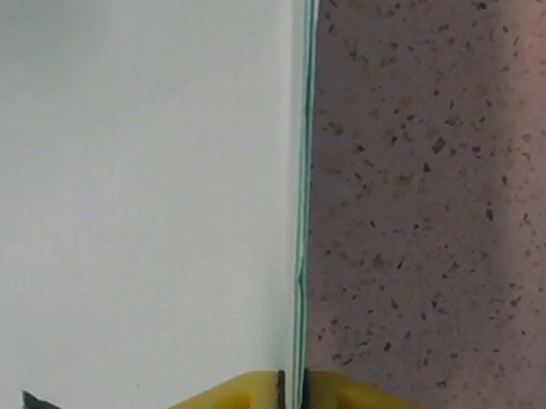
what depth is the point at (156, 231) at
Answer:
14.8 centimeters.
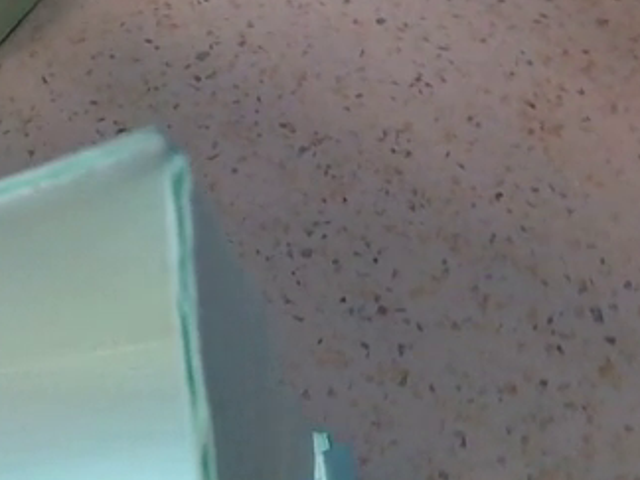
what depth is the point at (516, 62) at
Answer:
25.7 centimeters.
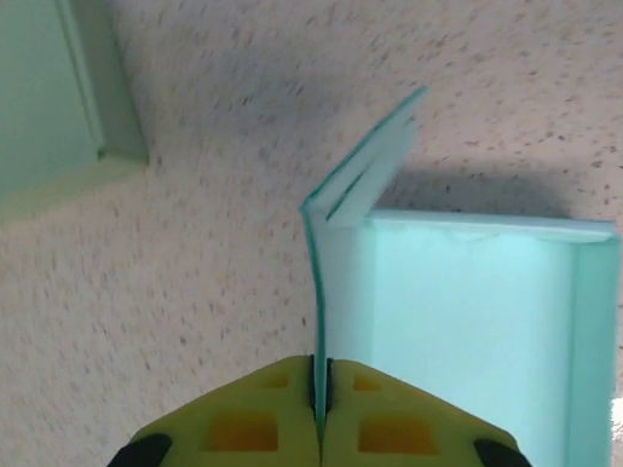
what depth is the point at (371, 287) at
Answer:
24.4 centimeters.
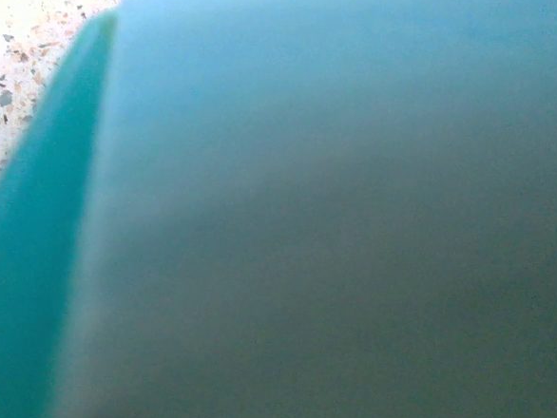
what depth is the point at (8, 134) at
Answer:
11.3 centimeters.
